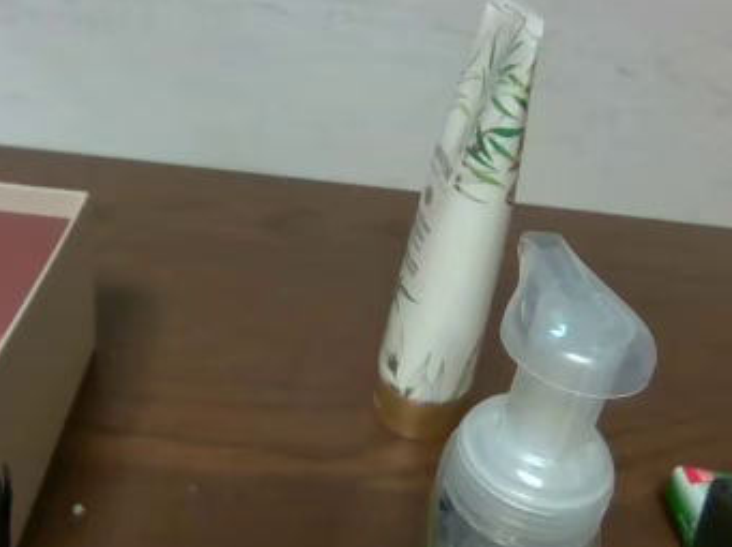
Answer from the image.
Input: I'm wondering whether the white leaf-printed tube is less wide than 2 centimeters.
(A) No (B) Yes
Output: (A)
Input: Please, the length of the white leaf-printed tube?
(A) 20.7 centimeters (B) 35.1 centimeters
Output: (A)
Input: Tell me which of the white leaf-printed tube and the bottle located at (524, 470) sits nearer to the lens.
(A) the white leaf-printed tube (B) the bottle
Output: (B)
